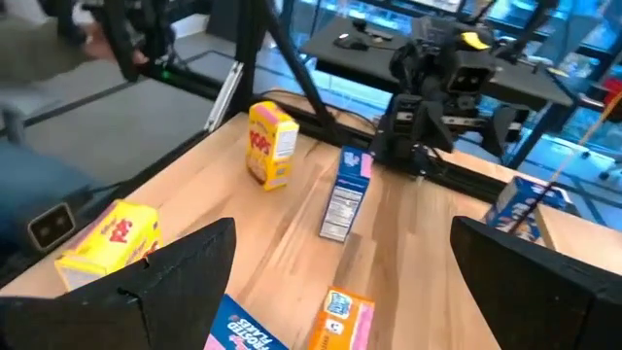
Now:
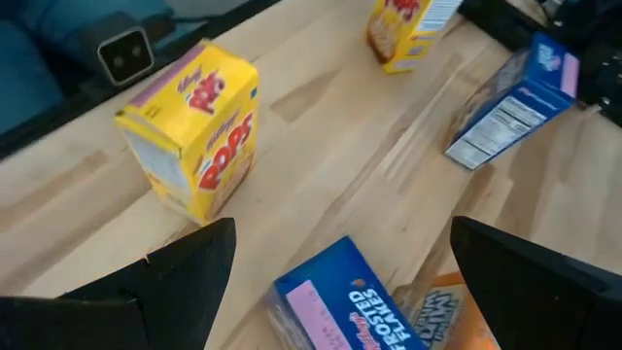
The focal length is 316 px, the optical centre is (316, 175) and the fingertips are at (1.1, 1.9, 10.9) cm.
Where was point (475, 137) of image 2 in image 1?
[332, 217]
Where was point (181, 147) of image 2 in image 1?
[106, 268]
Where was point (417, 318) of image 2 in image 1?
out of view
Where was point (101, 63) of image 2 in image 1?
[30, 236]
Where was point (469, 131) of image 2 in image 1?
[327, 215]
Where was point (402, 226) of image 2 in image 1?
[298, 296]
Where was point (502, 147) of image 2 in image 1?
[351, 219]
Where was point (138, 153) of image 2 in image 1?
[71, 285]
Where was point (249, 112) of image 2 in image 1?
[154, 239]
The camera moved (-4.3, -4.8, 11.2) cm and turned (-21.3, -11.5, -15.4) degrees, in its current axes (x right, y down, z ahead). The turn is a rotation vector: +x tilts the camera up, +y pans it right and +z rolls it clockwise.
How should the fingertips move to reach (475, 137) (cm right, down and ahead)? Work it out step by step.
Same point in image 1: (332, 217)
Lens distortion: small
Corrected for the turn = (332, 217) rotated by (21.3, 11.5, 15.4) degrees = (402, 110)
Disparity in x = 402 − 475 = -73 px
Pixels from centre = 402 − 316 = 86 px
Depth = (focal length × move right − pixels from centre × move ahead) ÷ disparity = (316 × (-4.3) − 86 × 11.2) ÷ (-73) = (-1358.8 − 963.2) ÷ (-73) = -2322 ÷ (-73) = 31.8 cm
Right of the camera = (x − centre x) × depth ÷ focal length = (475 − 316) × 31.8 ÷ 316 = 16.0 cm
Down from the camera = (y − centre y) × depth ÷ focal length = (137 − 175) × 31.8 ÷ 316 = -3.8 cm
From the fingertips = (right, down, depth) − fingertips = (16.0, -3.8, 31.8) − (1.1, 1.9, 10.9) = (14.9, -5.7, 20.9) cm
Would closing now pinch that exact spot? no
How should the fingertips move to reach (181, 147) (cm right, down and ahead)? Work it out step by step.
Same point in image 1: (106, 268)
Lens distortion: small
Corrected for the turn = (106, 268) rotated by (21.3, 11.5, 15.4) degrees = (189, 101)
Disparity in y = 101 − 147 = -46 px
Pixels from centre = 101 − 175 = -74 px
Depth = (focal length × move down − pixels from centre × move ahead) ÷ disparity = (316 × (-4.8) − (-74) × 11.2) ÷ (-46) = (-1516.8 − (-828.8)) ÷ (-46) = -688 ÷ (-46) = 15.0 cm
Right of the camera = (x − centre x) × depth ÷ focal length = (181 − 316) × 15.0 ÷ 316 = -6.4 cm
Down from the camera = (y − centre y) × depth ÷ focal length = (147 − 175) × 15.0 ÷ 316 = -1.3 cm
From the fingertips = (right, down, depth) − fingertips = (-6.4, -1.3, 15.0) − (1.1, 1.9, 10.9) = (-7.5, -3.2, 4.1) cm
Would closing now pinch that exact spot? no
